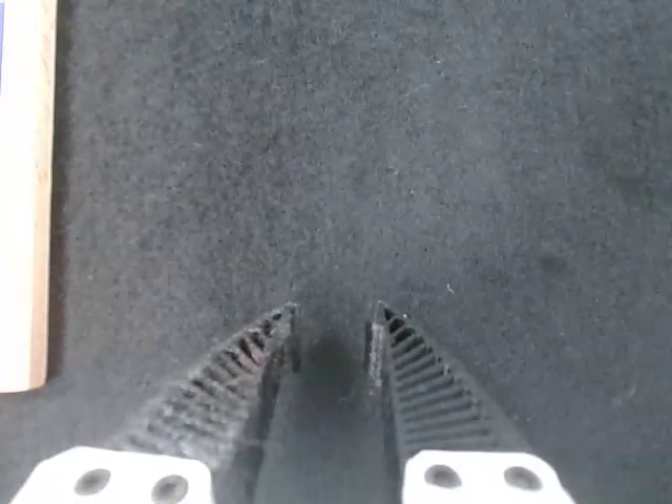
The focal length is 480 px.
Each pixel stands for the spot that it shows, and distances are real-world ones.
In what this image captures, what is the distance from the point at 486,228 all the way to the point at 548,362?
0.042 metres

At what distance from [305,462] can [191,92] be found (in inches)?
4.40

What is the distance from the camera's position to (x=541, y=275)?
138 mm

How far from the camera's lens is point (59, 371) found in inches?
5.37

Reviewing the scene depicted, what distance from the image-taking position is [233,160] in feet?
0.460

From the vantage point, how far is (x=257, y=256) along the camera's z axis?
0.454 ft

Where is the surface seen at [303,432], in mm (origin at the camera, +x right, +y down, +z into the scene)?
(-7, 53, 135)

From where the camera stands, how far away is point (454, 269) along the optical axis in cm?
13.8

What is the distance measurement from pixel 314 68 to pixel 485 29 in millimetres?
52

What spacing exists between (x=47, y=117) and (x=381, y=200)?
100 mm

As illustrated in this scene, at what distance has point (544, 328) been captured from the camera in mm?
138

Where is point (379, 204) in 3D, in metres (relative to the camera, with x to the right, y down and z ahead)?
(0.015, -0.012, 0.139)

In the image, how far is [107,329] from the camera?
0.137 m

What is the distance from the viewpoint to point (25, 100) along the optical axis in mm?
134

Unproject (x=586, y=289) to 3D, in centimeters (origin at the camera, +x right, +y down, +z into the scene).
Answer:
(7.4, 1.3, 13.8)

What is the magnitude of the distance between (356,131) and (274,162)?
1.01 inches

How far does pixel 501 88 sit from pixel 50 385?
0.156 meters

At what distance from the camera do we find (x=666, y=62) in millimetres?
144
